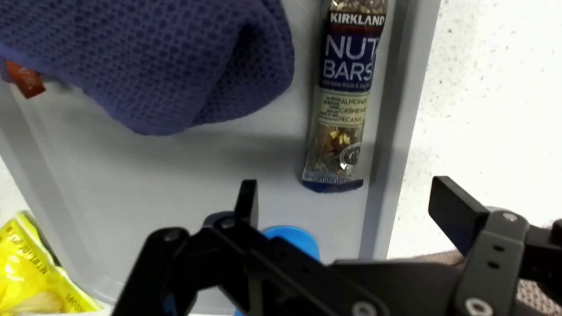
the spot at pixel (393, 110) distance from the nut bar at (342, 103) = 37 mm.
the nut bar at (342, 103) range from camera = 201 mm.
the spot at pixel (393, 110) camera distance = 211 mm.
